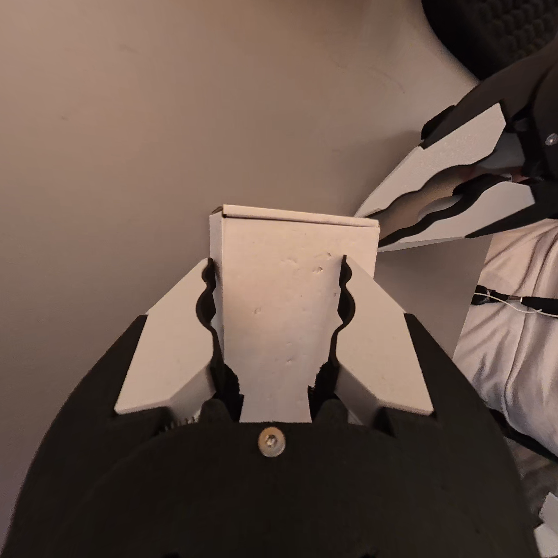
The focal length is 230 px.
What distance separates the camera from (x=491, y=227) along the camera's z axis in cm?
16.6

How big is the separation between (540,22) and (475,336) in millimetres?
369

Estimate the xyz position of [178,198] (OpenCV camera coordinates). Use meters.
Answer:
(-0.068, -0.055, 0.160)

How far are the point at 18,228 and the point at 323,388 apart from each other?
0.21 metres

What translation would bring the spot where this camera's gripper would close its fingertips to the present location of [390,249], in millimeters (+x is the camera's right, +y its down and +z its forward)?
(96, -11, 48)

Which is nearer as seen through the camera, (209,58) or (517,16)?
(209,58)

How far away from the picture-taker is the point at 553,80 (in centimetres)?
12.4

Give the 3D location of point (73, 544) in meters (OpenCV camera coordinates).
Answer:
(-0.034, 0.043, 0.038)

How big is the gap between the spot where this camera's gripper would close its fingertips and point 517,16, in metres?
0.31

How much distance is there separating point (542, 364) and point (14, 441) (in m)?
0.54

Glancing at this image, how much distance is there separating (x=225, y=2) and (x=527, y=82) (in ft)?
0.60

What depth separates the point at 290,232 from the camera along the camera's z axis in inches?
5.45

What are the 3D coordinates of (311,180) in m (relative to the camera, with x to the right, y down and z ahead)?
(0.026, -0.081, 0.192)

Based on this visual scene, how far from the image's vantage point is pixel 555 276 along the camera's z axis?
0.32m

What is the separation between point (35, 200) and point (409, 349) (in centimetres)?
20.0

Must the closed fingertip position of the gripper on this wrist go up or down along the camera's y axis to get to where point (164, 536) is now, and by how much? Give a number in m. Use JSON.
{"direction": "down", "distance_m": 0.057}

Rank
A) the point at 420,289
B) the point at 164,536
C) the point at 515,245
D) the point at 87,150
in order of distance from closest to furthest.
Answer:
the point at 164,536 < the point at 87,150 < the point at 420,289 < the point at 515,245

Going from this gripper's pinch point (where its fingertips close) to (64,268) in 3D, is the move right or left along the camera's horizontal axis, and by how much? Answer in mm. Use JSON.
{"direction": "left", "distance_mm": 131}

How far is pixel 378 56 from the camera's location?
0.19 meters

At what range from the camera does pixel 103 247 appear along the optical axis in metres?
0.15

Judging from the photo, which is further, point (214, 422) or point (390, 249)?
point (390, 249)

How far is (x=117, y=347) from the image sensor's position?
0.252ft

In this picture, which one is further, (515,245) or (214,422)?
(515,245)

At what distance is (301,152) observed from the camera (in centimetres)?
18.5

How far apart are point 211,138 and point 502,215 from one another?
207mm

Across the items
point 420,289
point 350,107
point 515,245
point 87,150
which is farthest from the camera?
point 515,245

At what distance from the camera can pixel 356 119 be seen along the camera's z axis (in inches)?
7.71
